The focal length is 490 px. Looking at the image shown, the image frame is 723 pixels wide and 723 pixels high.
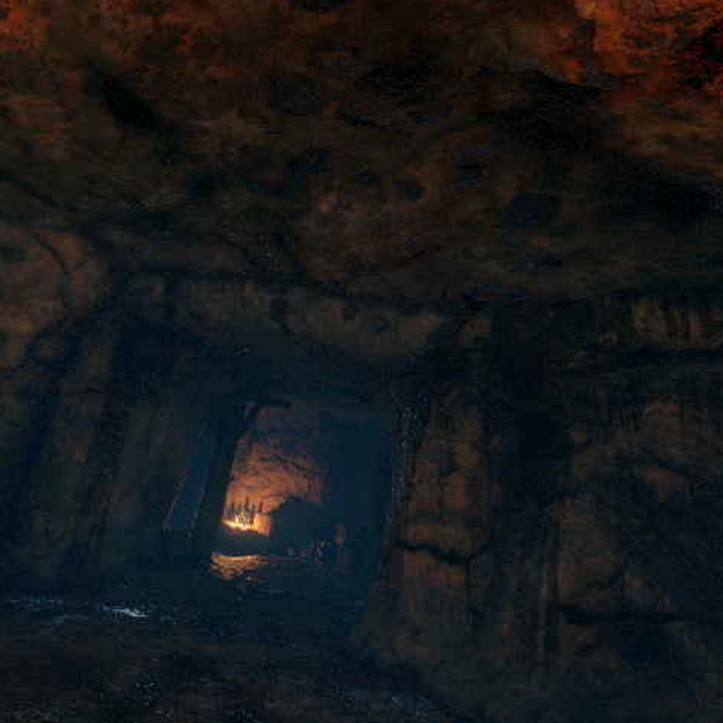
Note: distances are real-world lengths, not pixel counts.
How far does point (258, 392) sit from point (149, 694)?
8.09 meters

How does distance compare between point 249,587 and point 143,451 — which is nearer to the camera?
point 143,451

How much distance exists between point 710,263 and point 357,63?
446 centimetres

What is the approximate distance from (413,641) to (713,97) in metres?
6.59

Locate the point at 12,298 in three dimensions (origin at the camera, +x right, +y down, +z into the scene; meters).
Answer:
(-5.22, -0.95, 6.75)

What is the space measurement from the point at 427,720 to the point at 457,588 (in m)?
1.49

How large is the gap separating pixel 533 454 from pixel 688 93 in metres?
5.66

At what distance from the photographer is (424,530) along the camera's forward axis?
7.06 metres

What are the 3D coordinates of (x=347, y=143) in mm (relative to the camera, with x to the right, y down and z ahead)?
(-144, -1985, 4249)

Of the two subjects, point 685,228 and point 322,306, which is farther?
point 322,306

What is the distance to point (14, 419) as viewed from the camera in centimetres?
766

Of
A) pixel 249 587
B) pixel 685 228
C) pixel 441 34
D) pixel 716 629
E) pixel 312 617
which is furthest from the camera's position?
pixel 249 587

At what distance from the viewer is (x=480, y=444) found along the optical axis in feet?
23.7

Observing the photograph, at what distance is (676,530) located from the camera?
727 centimetres

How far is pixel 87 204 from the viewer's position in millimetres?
5421

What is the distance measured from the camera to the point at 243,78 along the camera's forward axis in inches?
133

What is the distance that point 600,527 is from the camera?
677cm

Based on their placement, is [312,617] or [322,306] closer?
[322,306]

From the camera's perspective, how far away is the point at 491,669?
6.43 metres

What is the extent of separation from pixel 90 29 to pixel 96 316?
615cm

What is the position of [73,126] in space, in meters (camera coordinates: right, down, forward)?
(-2.50, -2.04, 3.84)

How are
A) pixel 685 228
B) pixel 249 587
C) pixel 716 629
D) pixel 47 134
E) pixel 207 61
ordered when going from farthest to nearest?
pixel 249 587
pixel 716 629
pixel 685 228
pixel 47 134
pixel 207 61

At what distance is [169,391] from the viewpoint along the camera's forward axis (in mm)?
9627
